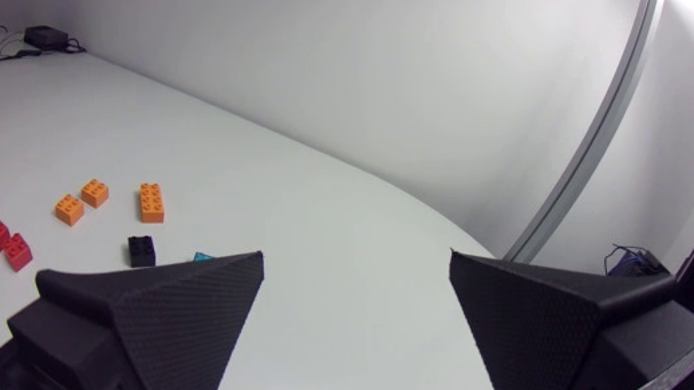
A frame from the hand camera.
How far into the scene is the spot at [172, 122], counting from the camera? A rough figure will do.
approximately 0.59 m

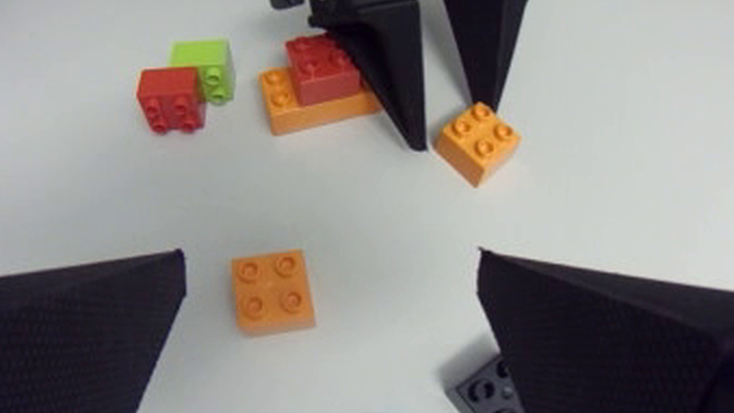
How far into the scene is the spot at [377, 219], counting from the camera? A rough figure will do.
approximately 0.24 m

